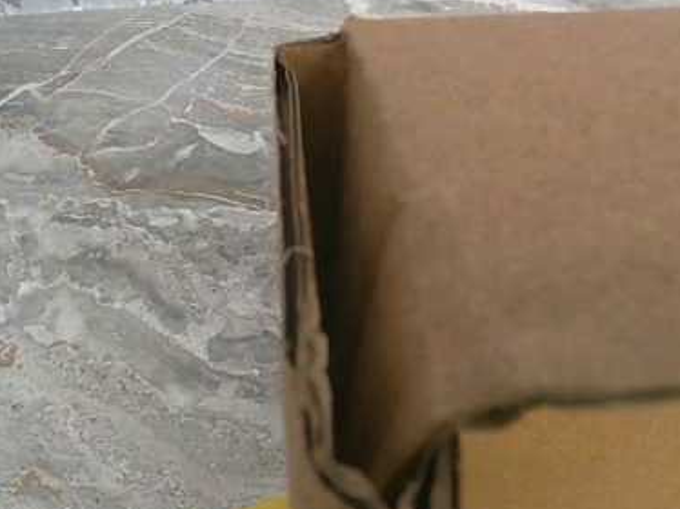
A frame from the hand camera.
**does the spot at (137, 251) exceed 0.38 meters in distance from the camera
1) No
2) Yes**
1) No

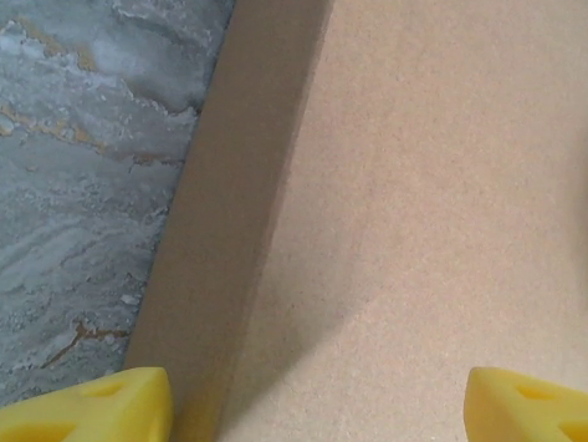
**does the spot at (75, 225) exceed 0.2 meters in distance from the camera
1) No
2) Yes**
1) No

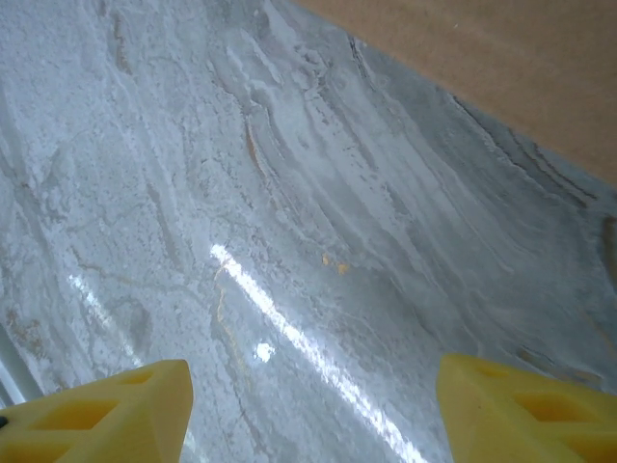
**does the spot at (100, 131) exceed 0.4 meters in distance from the camera
1) Yes
2) No**
2) No

